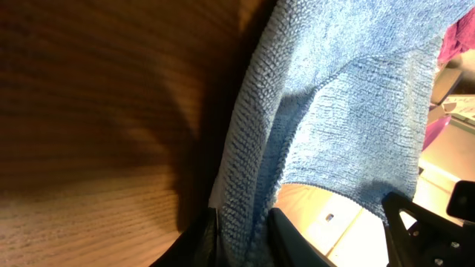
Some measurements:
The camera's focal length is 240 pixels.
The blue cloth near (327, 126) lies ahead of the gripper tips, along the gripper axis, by 0.080 metres.
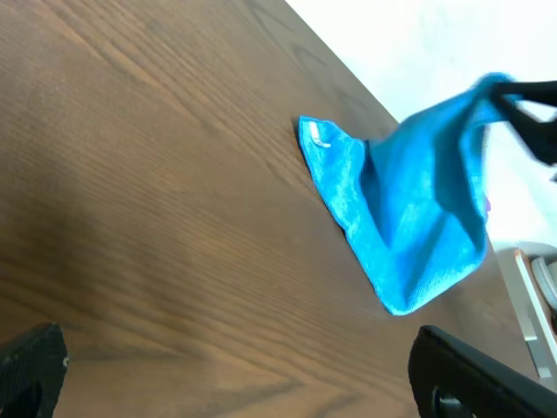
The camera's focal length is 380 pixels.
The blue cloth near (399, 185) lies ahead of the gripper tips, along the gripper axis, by 0.330 metres.
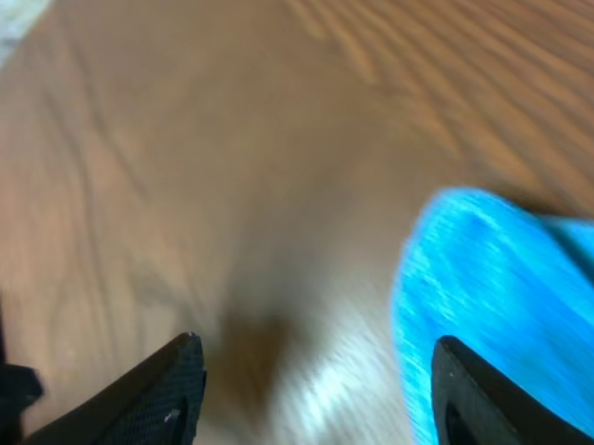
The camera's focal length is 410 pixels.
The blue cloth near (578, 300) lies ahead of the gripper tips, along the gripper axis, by 0.057 metres.
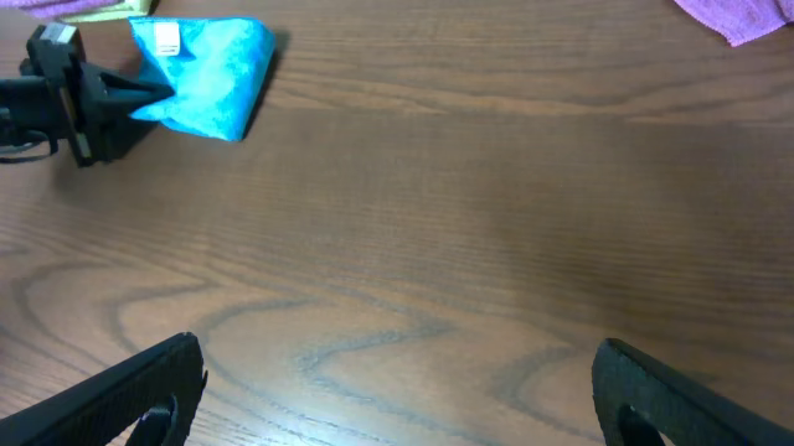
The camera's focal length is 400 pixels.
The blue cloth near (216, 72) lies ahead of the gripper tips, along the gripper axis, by 0.329 metres.
